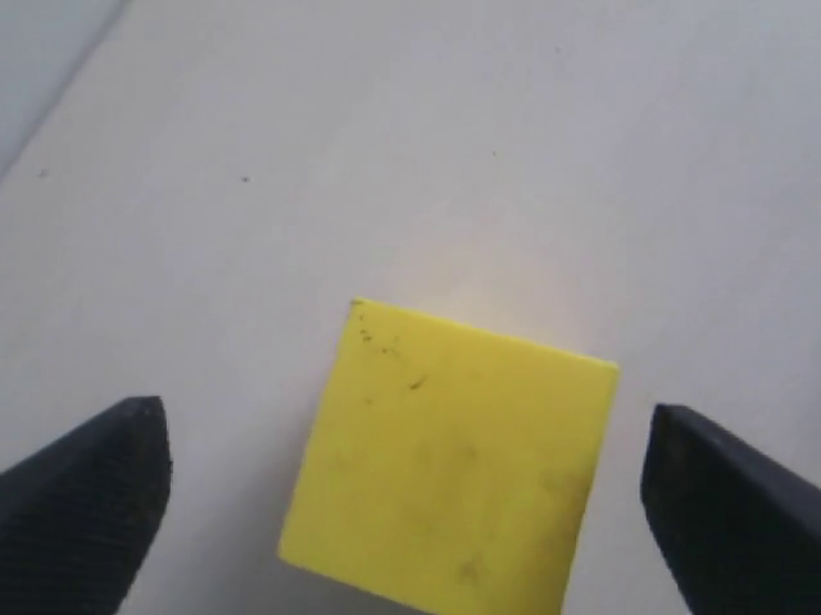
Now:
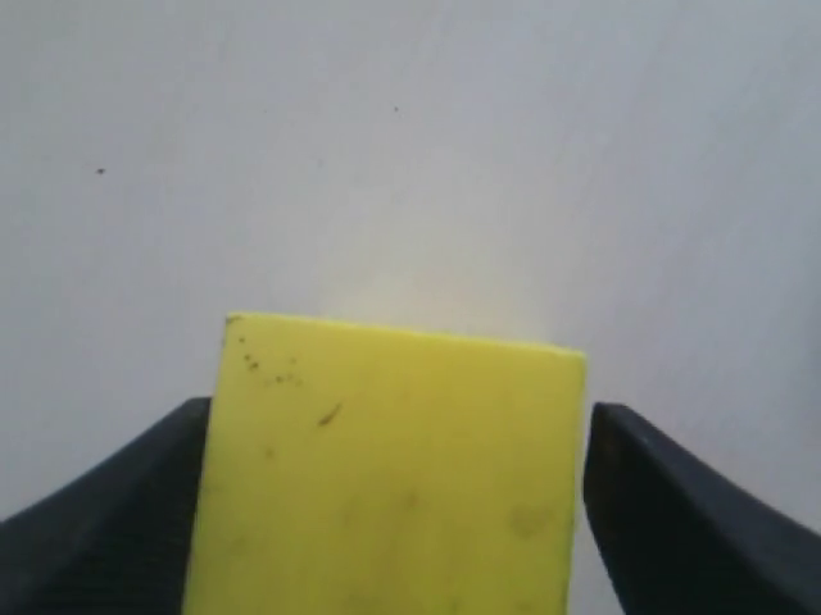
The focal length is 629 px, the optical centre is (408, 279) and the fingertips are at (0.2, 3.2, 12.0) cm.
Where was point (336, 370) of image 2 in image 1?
[430, 351]
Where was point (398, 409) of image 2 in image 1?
[474, 385]
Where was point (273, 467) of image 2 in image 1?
[370, 412]
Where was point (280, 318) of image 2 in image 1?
[389, 307]
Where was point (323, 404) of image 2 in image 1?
[414, 373]
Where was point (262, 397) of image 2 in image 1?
[370, 361]
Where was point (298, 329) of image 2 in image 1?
[406, 317]
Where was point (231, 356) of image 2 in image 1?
[351, 329]
